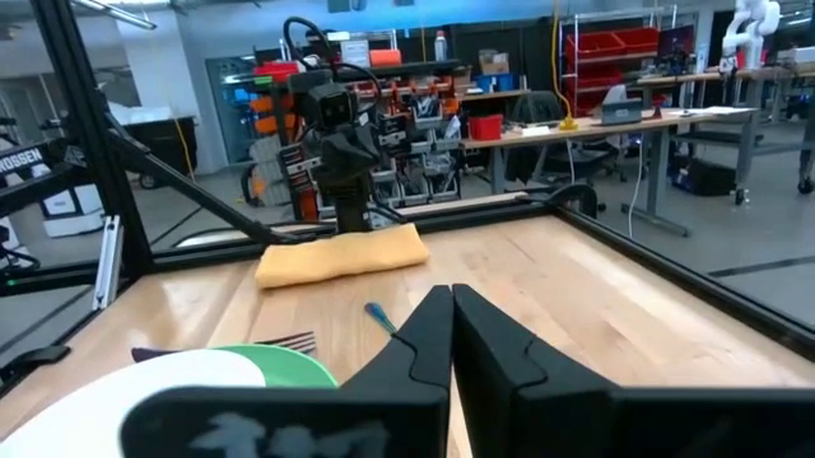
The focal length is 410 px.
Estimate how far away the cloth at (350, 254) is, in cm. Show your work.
Physical span ≈ 24.1 cm
Endpoints: (258, 269), (421, 243)
Apparent span = √((421 − 258)² + (269 − 243)²) = 165 px
Depth = focal length × physical span / apparent span = 410 × 24.1 / 165 = 59.9 cm
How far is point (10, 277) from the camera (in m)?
0.66
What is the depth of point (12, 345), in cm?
210.4
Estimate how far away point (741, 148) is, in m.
2.91
